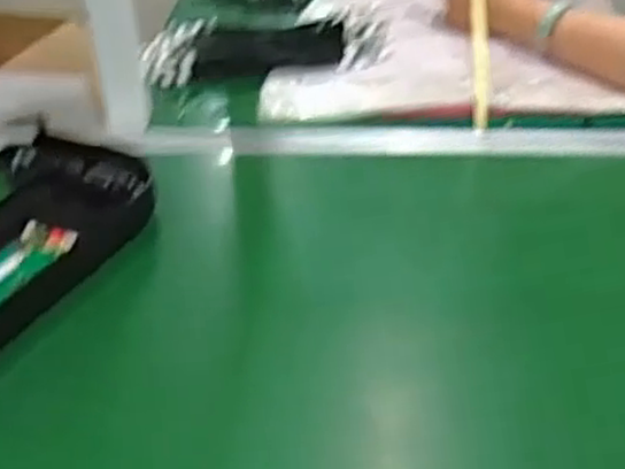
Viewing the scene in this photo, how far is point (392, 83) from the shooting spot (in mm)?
980

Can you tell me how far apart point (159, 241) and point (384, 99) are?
31.3 cm

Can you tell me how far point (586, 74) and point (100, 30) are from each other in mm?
513

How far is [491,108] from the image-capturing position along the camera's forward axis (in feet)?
3.05

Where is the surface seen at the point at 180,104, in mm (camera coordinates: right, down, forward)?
(-162, -157, 1049)

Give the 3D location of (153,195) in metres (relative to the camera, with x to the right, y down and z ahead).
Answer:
(-0.151, -0.036, 0.805)

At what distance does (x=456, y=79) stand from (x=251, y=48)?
25.7 cm

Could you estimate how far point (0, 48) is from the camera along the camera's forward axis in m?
2.45

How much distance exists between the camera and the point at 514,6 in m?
1.02

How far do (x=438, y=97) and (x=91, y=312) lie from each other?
0.44m

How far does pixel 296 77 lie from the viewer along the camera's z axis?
3.391 ft

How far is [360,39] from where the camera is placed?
1.05 m

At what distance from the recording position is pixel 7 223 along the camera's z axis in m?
0.79

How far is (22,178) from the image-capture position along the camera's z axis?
0.89 metres

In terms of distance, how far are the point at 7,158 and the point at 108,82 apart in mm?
132

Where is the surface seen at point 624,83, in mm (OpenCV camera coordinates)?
(317, -154, 929)

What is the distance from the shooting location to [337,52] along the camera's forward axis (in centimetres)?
104.8

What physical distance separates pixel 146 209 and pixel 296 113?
234 mm
